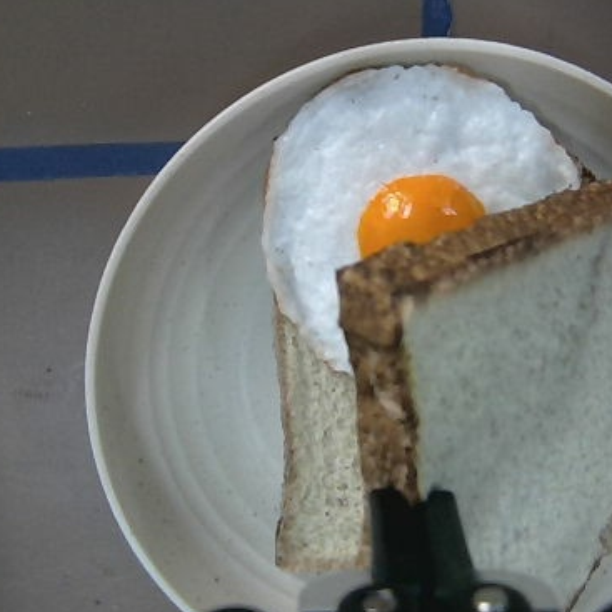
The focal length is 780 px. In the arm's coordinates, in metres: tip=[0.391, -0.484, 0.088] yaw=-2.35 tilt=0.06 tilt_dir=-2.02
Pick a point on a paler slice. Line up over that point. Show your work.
Paler slice: at (317, 494)
Where the gripper would land: (376, 410)
Offset right in the picture ≈ -0.020 m
Offset up in the picture ≈ -0.020 m
Picture right, in the arm's axes = (cos(yaw), sin(yaw)) = (cos(-2.35), sin(-2.35)) = (-0.703, -0.711)
Picture up, in the arm's axes = (-sin(yaw), cos(yaw)) = (0.711, -0.703)
Move = offset right * picture right + offset up * picture up = -0.020 * (-0.703, -0.711) + (-0.020) * (0.711, -0.703) = (0.000, 0.028) m
New position = tip + move = (0.391, -0.484) + (0.000, 0.028) = (0.391, -0.456) m
Length of the move = sqrt(0.000^2 + 0.028^2) = 0.028 m
Lined up before the move (within 0.02 m)? 0.028 >= 0.02, so no
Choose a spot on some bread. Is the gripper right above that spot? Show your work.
Bread: at (536, 359)
Where the gripper would land: (376, 410)
Offset right in the picture ≈ 0.024 m
Offset up in the picture ≈ 0.038 m
Picture right, in the arm's axes = (cos(yaw), sin(yaw)) = (cos(-2.35), sin(-2.35)) = (-0.703, -0.711)
Picture up, in the arm's axes = (-sin(yaw), cos(yaw)) = (0.711, -0.703)
Move = offset right * picture right + offset up * picture up = 0.024 * (-0.703, -0.711) + 0.038 * (0.711, -0.703) = (0.010, -0.044) m
New position = tip + move = (0.391, -0.484) + (0.010, -0.044) = (0.401, -0.528) m
Length of the move = sqrt(0.010^2 + (-0.044)^2) = 0.045 m
Lined up (within 0.02 m)? 0.045 >= 0.02, so no
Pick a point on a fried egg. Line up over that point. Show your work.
Fried egg: at (401, 185)
Where the gripper would land: (376, 410)
Offset right in the picture ≈ 0.005 m
Offset up in the picture ≈ 0.072 m
Picture right, in the arm's axes = (cos(yaw), sin(yaw)) = (cos(-2.35), sin(-2.35)) = (-0.703, -0.711)
Picture up, in the arm's axes = (-sin(yaw), cos(yaw)) = (0.711, -0.703)
Move = offset right * picture right + offset up * picture up = 0.005 * (-0.703, -0.711) + 0.072 * (0.711, -0.703) = (0.048, -0.054) m
New position = tip + move = (0.391, -0.484) + (0.048, -0.054) = (0.439, -0.538) m
Length of the move = sqrt(0.048^2 + (-0.054)^2) = 0.072 m
Lined up before the move (within 0.02 m)? 0.072 >= 0.02, so no
